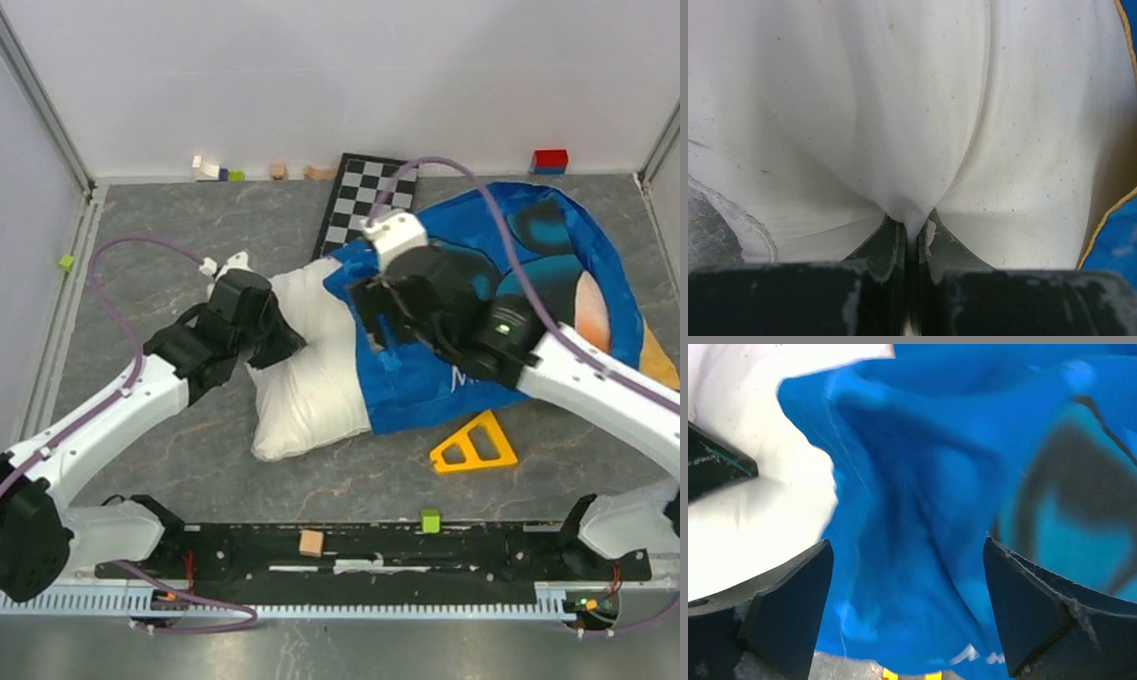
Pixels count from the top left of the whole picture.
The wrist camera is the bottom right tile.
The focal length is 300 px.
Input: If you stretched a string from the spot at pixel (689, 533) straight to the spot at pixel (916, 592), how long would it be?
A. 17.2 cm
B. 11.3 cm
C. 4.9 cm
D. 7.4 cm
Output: A
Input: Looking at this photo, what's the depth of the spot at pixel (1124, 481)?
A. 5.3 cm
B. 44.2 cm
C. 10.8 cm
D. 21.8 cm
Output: D
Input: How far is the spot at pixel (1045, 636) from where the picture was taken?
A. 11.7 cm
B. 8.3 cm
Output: B
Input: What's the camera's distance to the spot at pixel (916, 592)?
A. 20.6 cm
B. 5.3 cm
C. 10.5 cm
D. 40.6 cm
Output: A
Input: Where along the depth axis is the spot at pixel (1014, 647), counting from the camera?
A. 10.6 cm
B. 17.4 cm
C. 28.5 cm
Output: A
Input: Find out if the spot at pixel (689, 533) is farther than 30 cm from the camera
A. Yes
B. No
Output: B
